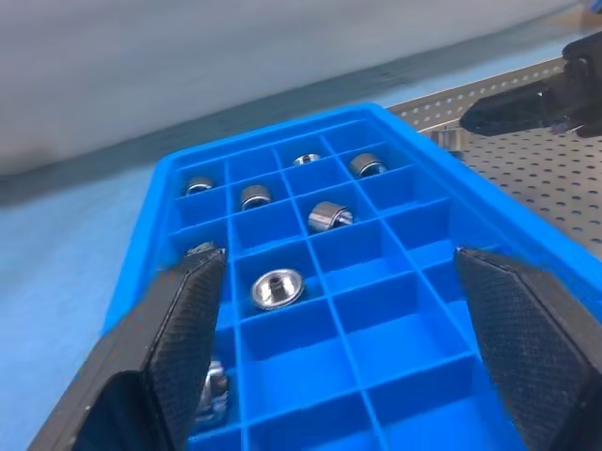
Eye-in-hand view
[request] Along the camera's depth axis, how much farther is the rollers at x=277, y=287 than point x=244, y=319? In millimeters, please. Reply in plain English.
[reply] Measured from the camera, the rollers at x=277, y=287 sit behind point x=244, y=319 by 35 mm.
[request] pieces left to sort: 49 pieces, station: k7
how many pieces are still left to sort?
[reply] there are 49 pieces left to sort.
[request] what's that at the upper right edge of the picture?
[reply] it's a black, smooth pointed part that looks like a piece of a robot or tool reaching in from the right.
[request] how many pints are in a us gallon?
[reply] 8 pints
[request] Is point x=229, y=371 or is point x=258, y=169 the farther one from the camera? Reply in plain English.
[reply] Looking at point x=229, y=371 and point x=258, y=169, the one further back is point x=258, y=169.
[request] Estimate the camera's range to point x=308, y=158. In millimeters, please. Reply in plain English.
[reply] The estimated depth of point x=308, y=158 from the camera is 371 mm.
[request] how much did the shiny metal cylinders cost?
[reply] can't tell from a photo
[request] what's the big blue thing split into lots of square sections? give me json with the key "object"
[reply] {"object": "compartment tray"}
